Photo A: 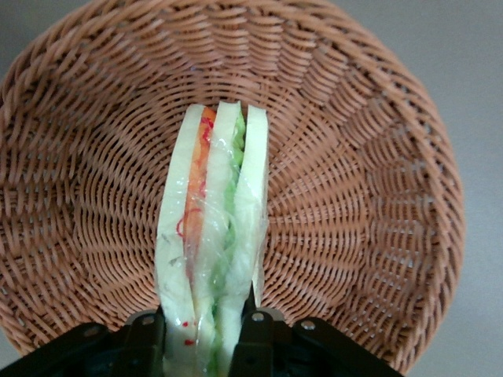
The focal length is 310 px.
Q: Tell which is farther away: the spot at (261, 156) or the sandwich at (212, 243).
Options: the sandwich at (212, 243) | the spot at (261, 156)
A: the spot at (261, 156)
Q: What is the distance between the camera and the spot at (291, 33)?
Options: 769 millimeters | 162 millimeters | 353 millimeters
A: 162 millimeters
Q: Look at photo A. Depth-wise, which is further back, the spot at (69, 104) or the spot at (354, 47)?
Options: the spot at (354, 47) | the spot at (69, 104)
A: the spot at (69, 104)
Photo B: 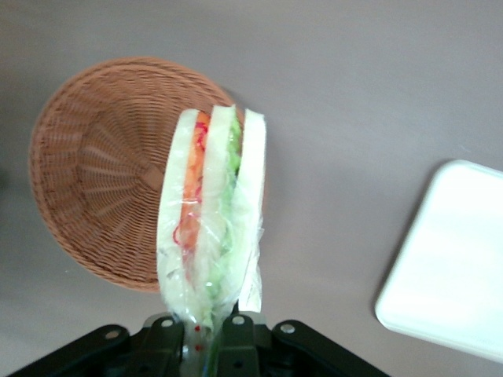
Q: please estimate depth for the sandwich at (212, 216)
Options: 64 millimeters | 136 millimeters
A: 136 millimeters
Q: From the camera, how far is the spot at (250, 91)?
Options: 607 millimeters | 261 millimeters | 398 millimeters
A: 398 millimeters
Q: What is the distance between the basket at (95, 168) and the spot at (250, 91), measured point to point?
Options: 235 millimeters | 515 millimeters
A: 235 millimeters
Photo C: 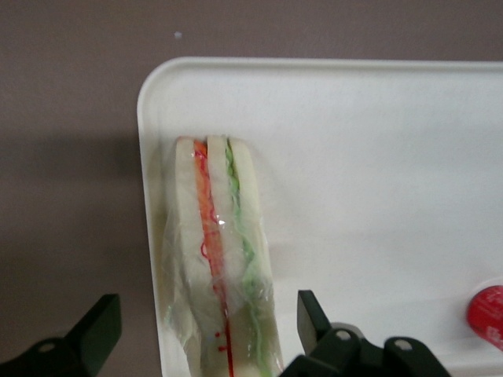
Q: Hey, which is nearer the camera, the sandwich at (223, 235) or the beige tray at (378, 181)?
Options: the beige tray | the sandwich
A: the sandwich
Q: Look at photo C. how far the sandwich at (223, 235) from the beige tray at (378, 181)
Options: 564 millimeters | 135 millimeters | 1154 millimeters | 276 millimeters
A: 135 millimeters
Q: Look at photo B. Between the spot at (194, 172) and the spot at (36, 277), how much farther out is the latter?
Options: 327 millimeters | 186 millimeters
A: 327 millimeters
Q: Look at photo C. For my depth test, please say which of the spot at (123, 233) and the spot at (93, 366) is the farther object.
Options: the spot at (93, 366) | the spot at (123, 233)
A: the spot at (123, 233)
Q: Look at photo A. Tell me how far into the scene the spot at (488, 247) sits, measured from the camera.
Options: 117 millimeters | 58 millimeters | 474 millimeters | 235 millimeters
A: 235 millimeters
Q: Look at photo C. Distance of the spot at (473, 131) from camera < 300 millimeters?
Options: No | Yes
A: Yes
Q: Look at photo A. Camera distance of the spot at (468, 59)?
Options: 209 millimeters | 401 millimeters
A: 209 millimeters
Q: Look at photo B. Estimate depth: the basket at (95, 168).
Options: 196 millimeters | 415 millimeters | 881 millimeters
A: 415 millimeters
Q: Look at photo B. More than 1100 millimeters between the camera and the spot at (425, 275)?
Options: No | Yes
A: No
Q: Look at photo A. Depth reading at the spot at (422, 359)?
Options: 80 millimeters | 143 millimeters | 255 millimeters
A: 255 millimeters
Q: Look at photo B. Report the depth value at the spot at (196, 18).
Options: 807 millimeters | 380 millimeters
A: 380 millimeters
